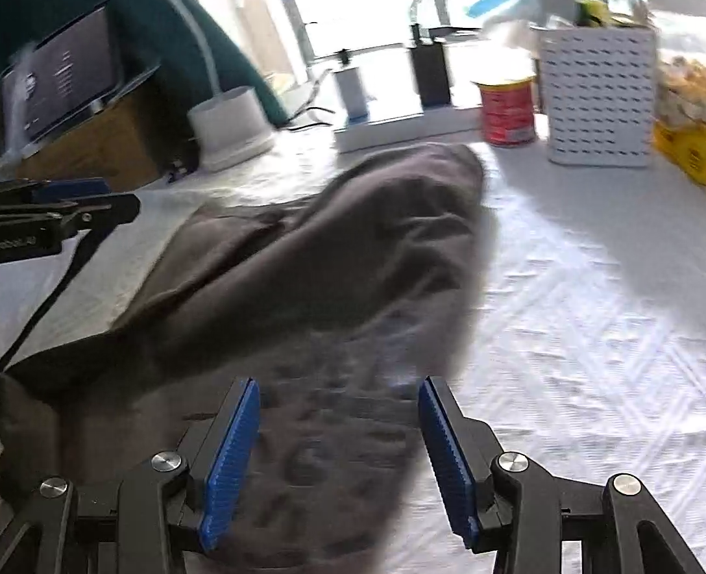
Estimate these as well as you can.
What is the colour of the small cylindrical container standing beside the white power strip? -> The small cylindrical container is red.
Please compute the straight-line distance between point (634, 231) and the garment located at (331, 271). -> 7.7 inches.
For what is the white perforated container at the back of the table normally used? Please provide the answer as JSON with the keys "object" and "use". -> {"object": "white perforated container", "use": "storing and organising small items"}
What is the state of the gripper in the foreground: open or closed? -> Open
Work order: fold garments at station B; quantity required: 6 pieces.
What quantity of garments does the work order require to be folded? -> The work order requires 6 pieces to be folded.
